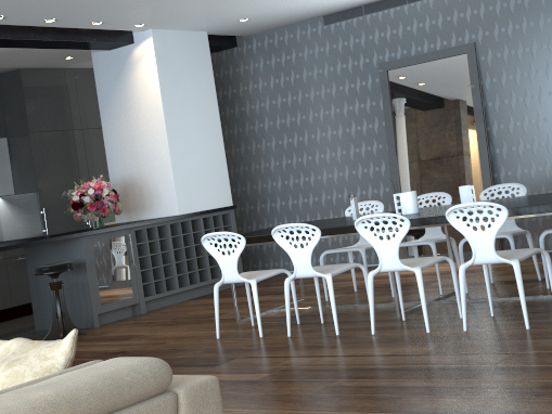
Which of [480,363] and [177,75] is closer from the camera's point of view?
[480,363]

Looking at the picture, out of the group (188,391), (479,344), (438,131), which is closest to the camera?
(188,391)

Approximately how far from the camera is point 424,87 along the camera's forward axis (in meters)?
10.5

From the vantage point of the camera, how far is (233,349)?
23.0ft

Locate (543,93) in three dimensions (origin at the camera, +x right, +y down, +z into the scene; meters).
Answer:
(2.74, -1.16, 9.75)

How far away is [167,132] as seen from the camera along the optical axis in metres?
10.5

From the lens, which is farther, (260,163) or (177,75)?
(260,163)

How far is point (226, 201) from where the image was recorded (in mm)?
11149

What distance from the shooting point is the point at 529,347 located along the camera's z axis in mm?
5524

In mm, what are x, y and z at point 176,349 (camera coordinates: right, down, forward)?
(-756, 1077, 7404)

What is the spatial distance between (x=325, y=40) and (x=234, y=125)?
1.74 meters

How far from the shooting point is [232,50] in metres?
12.1

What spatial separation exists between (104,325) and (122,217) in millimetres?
1819

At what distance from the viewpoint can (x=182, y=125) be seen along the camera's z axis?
10692mm

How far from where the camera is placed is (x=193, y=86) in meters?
10.9

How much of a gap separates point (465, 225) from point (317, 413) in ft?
6.47

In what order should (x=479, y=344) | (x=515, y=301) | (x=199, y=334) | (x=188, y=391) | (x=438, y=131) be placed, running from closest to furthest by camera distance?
(x=188, y=391) → (x=479, y=344) → (x=515, y=301) → (x=199, y=334) → (x=438, y=131)

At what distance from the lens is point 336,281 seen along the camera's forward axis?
10255mm

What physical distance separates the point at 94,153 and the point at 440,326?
714 cm

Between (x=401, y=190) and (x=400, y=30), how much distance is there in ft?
5.86

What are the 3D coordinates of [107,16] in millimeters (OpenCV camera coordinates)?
(-1658, -1876, 9406)

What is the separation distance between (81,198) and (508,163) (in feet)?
14.6

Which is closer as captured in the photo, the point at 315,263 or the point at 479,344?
the point at 479,344
